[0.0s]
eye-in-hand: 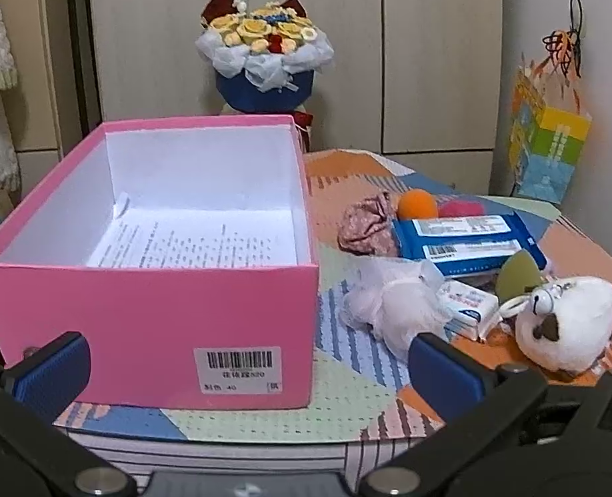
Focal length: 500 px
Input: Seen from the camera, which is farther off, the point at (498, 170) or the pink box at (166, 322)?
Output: point at (498, 170)
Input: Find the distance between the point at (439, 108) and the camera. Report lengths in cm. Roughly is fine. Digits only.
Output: 125
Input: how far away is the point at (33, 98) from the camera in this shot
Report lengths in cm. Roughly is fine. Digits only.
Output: 116
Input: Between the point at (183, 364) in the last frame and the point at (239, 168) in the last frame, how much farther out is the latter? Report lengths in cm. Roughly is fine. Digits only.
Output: 23
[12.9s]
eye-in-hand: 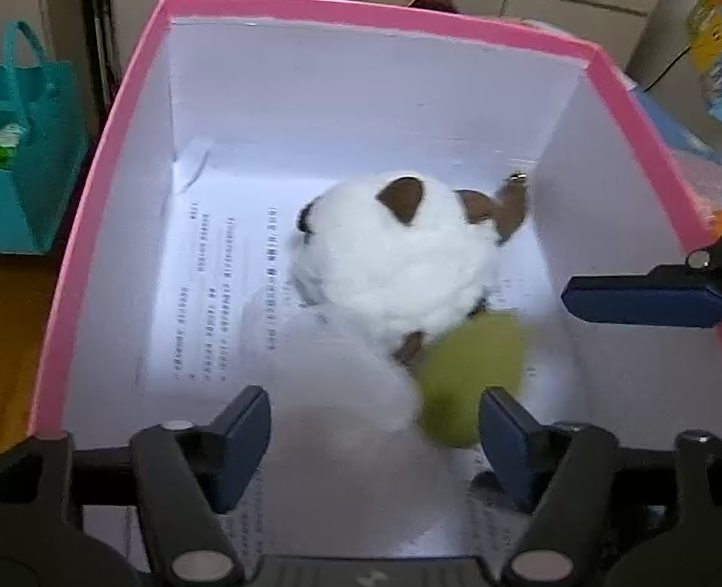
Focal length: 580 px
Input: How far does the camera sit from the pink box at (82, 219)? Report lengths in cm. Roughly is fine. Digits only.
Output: 14
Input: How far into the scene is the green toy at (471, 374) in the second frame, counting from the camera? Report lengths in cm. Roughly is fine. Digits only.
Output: 20
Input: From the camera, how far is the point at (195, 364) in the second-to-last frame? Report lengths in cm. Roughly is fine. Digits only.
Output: 28
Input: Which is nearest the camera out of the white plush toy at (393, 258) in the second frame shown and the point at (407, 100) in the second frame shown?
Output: white plush toy at (393, 258) in the second frame shown
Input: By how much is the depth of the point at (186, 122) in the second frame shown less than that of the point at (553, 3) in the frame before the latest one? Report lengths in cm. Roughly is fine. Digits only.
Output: 68
